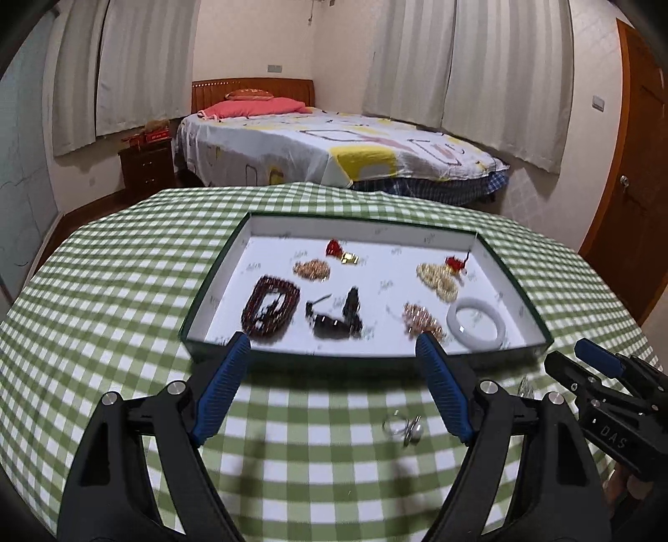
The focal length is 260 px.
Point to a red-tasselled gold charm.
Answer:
(341, 253)

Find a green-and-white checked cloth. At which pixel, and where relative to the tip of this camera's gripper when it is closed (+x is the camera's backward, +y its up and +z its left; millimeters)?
(124, 292), offset (-90, 8, 239)

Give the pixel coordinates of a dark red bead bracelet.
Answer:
(271,306)

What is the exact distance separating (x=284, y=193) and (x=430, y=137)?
111.6cm

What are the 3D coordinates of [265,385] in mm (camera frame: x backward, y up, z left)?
(-170, -85, 50)

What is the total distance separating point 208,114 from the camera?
5.185 feet

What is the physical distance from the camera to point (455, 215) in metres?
0.515

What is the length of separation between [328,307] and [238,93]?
2269 millimetres

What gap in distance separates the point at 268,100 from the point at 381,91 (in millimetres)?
944

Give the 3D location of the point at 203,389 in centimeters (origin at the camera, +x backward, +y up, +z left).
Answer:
(-7.0, -4.0, 4.3)

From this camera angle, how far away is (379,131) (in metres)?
1.030

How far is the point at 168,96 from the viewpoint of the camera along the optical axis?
4.750 feet

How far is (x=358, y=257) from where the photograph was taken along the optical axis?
30.9cm

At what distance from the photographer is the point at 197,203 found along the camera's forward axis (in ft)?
1.319

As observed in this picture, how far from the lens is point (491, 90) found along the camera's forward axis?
1.079 meters

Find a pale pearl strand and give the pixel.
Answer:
[436,277]

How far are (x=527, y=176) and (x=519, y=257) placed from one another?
1.369 m

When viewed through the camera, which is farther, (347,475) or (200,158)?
(200,158)

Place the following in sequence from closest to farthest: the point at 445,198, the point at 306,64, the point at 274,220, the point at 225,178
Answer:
the point at 274,220 → the point at 445,198 → the point at 225,178 → the point at 306,64

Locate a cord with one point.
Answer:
(335, 319)

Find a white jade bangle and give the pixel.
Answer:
[475, 326]

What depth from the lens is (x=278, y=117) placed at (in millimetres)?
1514

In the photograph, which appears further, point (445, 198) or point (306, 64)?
point (306, 64)
